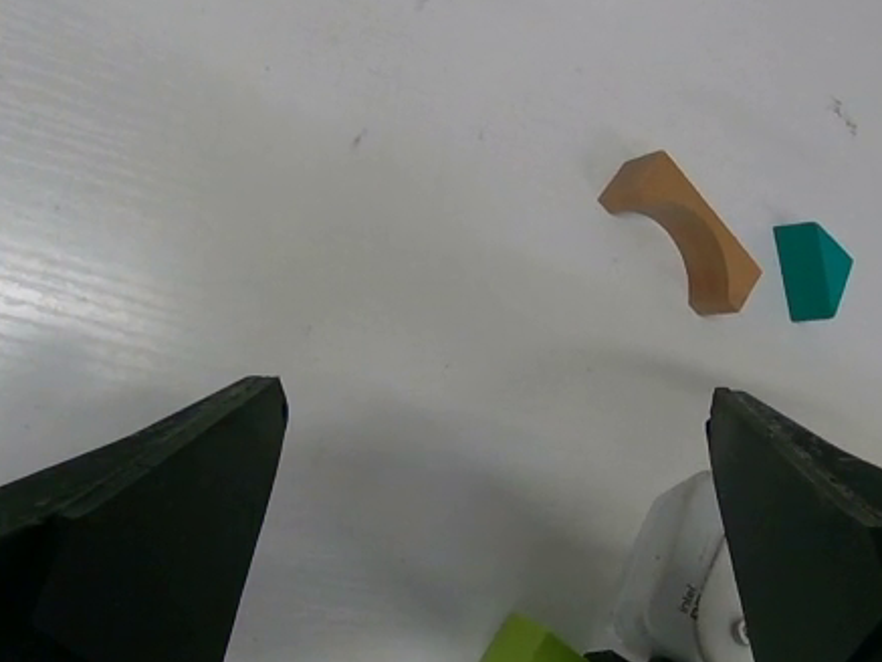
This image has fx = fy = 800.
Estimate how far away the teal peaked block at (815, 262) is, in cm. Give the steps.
Actual span ~ 4.7 cm
Edges: (808, 222), (826, 319)
Apparent span = sqrt((826 - 808)**2 + (319 - 222)**2) = 99 px
Distance from the camera = focal length * actual span / apparent span = 800 * 4.7 / 99 = 38.0 cm
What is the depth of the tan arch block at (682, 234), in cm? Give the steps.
Actual span ~ 8.0 cm
Edges: (621, 165), (744, 304)
Apparent span = sqrt((744 - 621)**2 + (304 - 165)**2) = 186 px
Distance from the camera = focal length * actual span / apparent span = 800 * 8.0 / 186 = 34.4 cm
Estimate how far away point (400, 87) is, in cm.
29.0
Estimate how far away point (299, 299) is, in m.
0.267
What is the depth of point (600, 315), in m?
0.333
